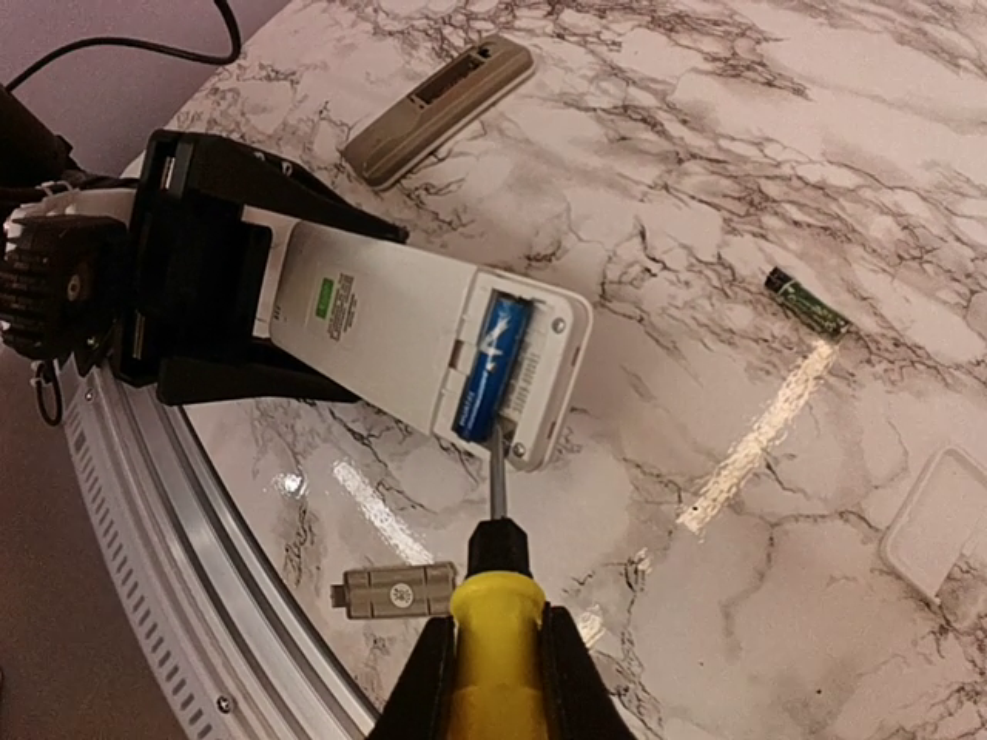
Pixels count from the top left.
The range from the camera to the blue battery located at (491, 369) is 6.0 inches.
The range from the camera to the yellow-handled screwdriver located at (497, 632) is 3.3 inches.
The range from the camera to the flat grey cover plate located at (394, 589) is 8.8 inches.
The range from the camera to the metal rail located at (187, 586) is 10.4 inches.
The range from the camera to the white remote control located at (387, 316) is 6.8 inches.
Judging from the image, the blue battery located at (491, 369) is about 1.7 inches long.
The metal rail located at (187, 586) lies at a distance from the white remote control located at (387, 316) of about 8.9 inches.
